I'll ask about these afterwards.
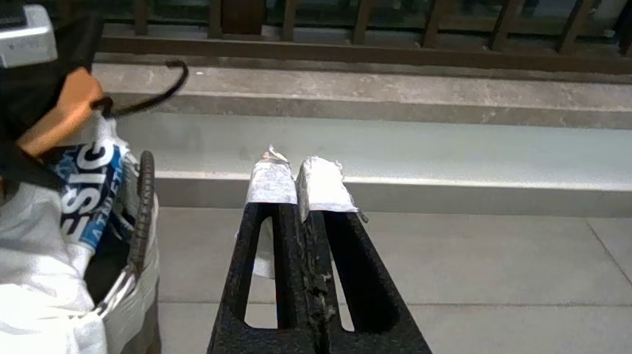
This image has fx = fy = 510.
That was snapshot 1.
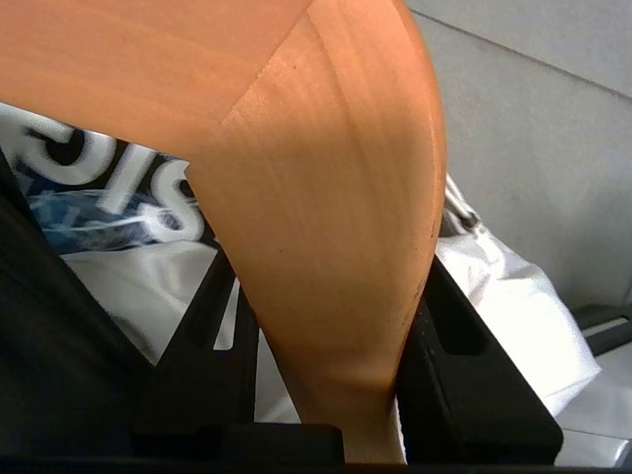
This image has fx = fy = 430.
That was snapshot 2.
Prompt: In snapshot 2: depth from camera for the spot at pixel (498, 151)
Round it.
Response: 0.61 m

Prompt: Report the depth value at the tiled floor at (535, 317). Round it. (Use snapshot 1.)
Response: 0.89 m

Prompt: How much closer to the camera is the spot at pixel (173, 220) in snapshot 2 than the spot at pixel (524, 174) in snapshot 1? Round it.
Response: 0.78 m

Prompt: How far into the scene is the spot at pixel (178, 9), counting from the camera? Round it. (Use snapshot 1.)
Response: 0.87 m

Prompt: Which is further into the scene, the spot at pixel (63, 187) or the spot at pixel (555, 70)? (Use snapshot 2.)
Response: the spot at pixel (555, 70)

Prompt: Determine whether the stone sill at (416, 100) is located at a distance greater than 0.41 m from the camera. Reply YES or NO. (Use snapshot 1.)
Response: YES

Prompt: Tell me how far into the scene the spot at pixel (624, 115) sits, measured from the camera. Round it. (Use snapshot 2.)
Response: 0.62 m

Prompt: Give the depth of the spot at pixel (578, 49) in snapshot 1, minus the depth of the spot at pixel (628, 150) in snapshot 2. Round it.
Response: 0.34 m

